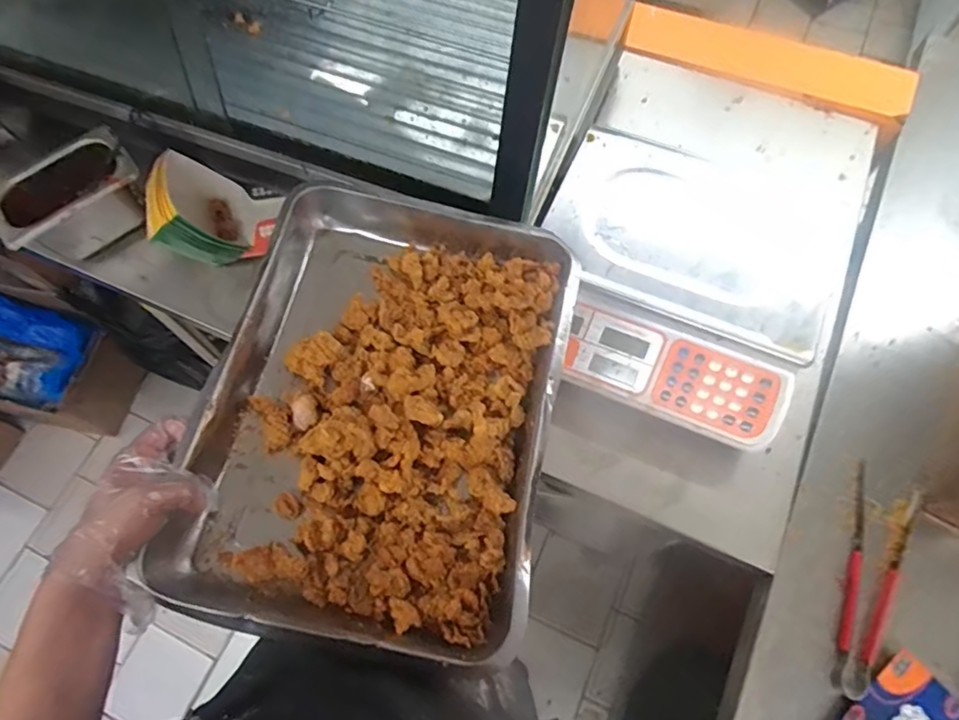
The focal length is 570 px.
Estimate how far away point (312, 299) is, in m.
0.451
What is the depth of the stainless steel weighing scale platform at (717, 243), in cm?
66.2
